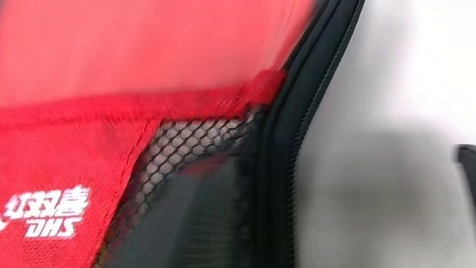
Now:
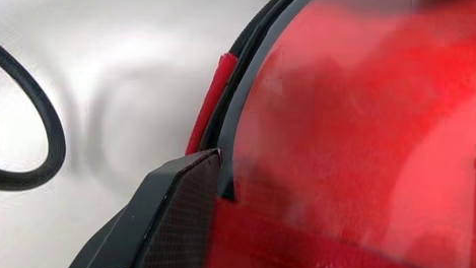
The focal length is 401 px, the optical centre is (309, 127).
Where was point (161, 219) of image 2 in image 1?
on the gripper
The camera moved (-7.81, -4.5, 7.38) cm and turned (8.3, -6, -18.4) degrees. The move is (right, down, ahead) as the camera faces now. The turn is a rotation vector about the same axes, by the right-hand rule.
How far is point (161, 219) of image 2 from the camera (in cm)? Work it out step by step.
In image 1: it moves with the camera, so can't triangulate
Depth by eye ≈ 6.7 cm
